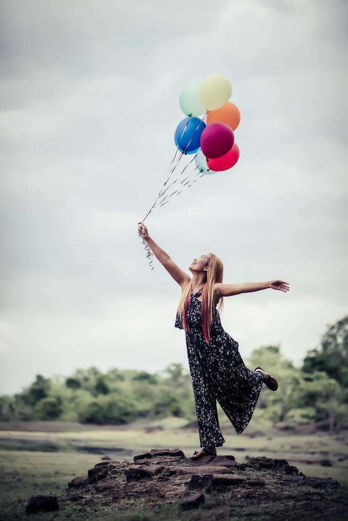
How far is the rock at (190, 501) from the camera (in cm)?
536.3
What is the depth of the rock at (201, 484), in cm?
568.4
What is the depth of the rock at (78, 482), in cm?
662.9
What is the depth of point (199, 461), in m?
6.31
